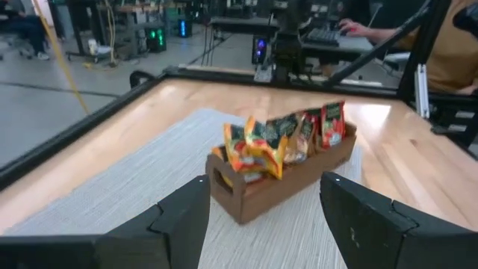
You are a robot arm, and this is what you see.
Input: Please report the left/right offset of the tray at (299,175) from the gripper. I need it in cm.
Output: 7 centimeters right
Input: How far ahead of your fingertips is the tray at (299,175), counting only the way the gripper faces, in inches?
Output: Approx. 7 inches
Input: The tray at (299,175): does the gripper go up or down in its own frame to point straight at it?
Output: Down
